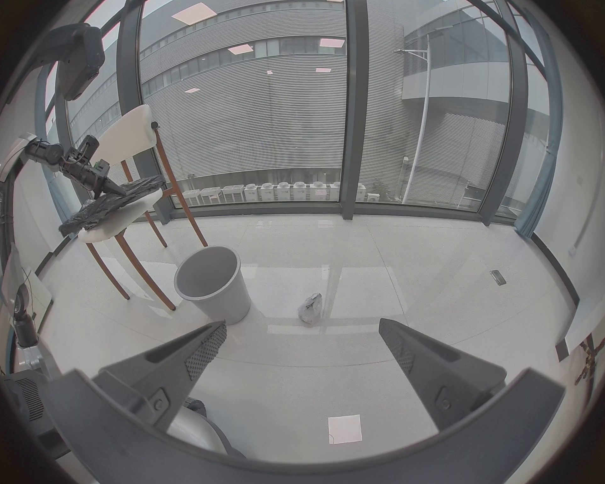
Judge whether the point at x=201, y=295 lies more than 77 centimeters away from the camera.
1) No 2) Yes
1
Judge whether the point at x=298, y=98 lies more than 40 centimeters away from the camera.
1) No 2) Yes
2
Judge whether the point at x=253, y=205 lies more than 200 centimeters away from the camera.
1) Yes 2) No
2
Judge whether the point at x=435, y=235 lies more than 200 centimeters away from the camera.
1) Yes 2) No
2
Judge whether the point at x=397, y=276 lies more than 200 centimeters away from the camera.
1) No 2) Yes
1
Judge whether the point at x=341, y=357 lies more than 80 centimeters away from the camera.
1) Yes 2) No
2
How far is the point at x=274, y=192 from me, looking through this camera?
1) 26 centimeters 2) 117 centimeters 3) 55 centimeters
2
